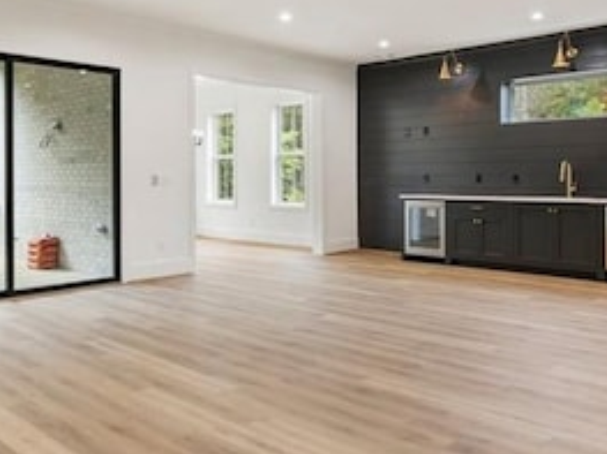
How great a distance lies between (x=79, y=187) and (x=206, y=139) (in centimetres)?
544

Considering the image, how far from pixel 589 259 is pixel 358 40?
3.83m

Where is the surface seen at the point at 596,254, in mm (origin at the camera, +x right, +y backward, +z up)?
(3244, -7341, -273)

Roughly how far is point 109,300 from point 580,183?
18.6ft

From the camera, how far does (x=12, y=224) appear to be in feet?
20.2

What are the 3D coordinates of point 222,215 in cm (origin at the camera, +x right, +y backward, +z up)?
(-154, -1195, 26)

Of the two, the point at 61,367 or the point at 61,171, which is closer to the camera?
the point at 61,367

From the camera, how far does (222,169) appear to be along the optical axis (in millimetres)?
12012

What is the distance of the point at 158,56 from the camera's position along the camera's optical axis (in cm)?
718

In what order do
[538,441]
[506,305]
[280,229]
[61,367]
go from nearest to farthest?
[538,441] < [61,367] < [506,305] < [280,229]

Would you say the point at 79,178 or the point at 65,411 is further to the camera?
the point at 79,178

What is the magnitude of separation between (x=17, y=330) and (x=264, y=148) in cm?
679

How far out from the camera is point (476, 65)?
8.76 meters

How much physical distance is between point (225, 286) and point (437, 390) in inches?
141

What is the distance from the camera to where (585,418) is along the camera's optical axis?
3254 millimetres

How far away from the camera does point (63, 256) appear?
712cm

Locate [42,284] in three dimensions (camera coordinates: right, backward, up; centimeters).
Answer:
(-268, -649, -57)

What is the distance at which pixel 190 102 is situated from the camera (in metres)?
7.55

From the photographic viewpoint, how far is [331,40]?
821 cm

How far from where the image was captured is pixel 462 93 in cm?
890

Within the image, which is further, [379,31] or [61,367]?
[379,31]

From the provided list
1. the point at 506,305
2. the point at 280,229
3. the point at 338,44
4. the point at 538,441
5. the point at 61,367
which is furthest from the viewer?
the point at 280,229

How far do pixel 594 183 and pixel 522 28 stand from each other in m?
2.05
